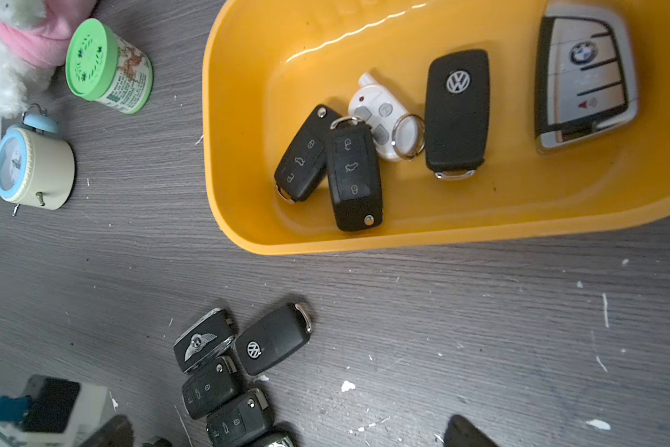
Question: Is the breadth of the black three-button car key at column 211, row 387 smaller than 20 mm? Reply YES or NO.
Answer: NO

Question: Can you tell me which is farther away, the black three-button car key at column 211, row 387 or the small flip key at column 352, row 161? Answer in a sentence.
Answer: The black three-button car key is deeper.

